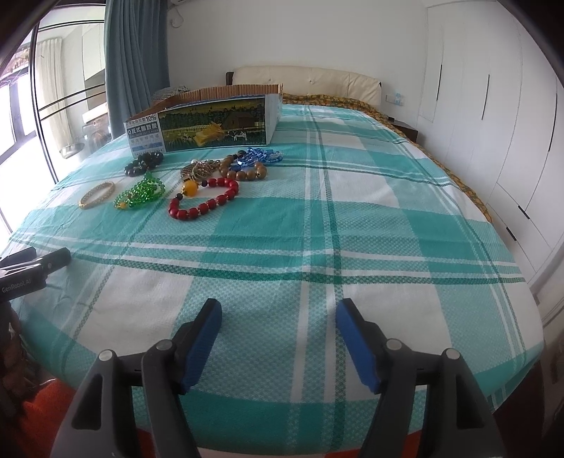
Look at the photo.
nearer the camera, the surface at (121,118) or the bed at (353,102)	The surface at (121,118).
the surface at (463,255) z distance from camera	148 mm.
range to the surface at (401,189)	228 mm.
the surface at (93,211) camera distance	206 mm.
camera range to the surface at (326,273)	141 mm.
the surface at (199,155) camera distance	303 mm.
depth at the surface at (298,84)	1824 mm.
